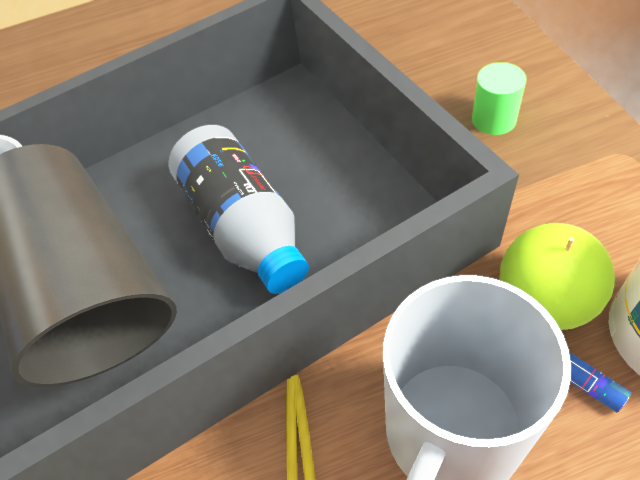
For the cup located at (70, 274) versus the cylinder located at (498, 98), closer to the camera is the cup.
Comparing the bottle located at (238, 206) with the point at (263, 305), the nearer to the camera is the point at (263, 305).
Relative to the camera, the battery located at (598, 384) sits at a depth of 33 centimeters.
